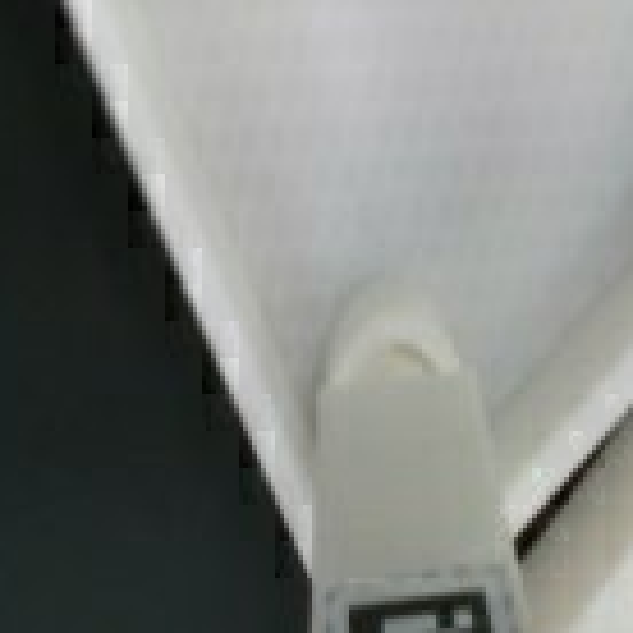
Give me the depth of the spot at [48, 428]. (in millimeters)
187 millimetres

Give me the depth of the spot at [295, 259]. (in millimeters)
176 millimetres

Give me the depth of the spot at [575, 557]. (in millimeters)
164 millimetres

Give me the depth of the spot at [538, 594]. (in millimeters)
172 millimetres

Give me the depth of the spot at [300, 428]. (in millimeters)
172 millimetres

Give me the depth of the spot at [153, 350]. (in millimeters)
184 millimetres

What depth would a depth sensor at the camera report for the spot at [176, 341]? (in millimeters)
183 millimetres

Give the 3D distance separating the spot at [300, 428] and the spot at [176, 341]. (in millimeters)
34 millimetres

